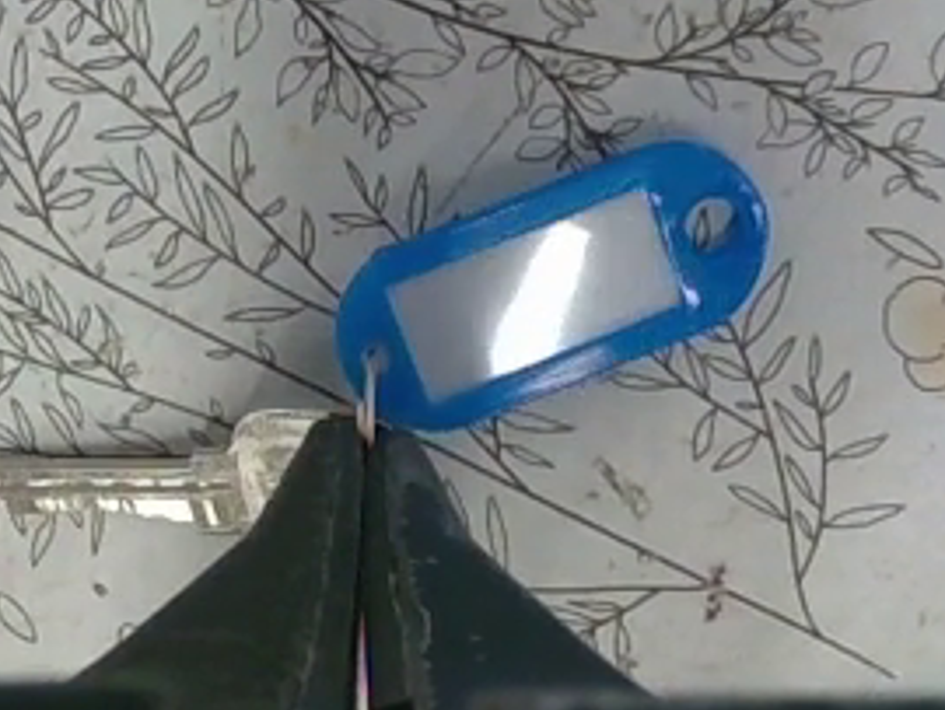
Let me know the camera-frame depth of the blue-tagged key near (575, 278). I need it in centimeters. 14.9 cm
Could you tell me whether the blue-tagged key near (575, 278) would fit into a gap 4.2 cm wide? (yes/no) Yes
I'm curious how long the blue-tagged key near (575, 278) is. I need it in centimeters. 5.0 cm
